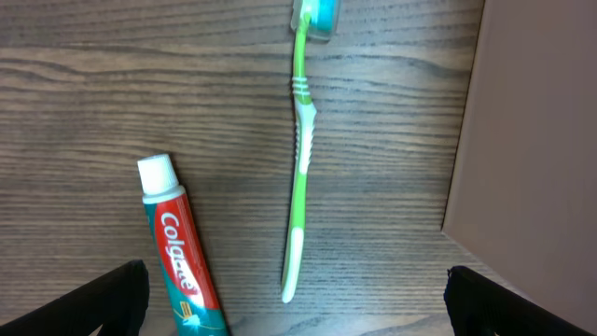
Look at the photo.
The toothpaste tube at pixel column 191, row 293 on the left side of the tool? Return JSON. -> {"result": true}
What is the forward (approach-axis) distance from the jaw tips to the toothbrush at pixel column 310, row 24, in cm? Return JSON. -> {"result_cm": 9.9}
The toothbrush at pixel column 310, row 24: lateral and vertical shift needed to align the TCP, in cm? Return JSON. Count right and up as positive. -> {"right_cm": 0.6, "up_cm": 7.0}
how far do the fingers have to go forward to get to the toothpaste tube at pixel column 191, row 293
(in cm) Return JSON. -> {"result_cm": 5.1}
